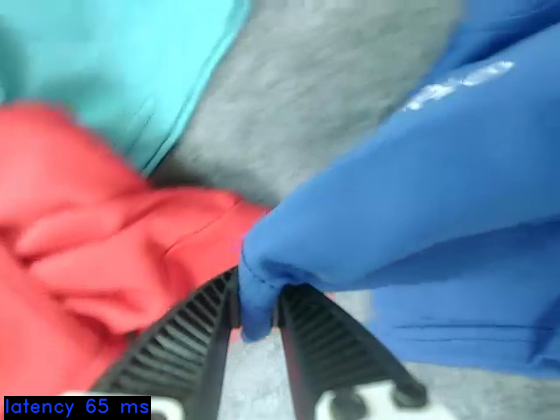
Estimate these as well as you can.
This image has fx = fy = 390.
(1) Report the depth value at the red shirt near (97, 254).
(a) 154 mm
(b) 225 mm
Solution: (a)
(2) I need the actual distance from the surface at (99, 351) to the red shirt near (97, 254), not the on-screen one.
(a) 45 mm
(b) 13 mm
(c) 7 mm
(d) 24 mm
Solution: (a)
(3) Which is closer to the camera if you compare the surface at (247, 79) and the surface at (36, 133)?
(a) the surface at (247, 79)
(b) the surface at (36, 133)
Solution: (b)
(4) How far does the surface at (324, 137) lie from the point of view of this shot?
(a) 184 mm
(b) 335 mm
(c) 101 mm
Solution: (a)
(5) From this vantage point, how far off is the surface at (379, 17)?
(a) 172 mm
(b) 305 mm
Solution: (a)
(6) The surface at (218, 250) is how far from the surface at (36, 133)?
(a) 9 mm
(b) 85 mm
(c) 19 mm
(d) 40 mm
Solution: (b)
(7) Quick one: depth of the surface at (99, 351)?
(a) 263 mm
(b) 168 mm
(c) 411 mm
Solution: (b)
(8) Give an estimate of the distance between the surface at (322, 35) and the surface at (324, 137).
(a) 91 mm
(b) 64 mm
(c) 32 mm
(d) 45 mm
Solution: (d)
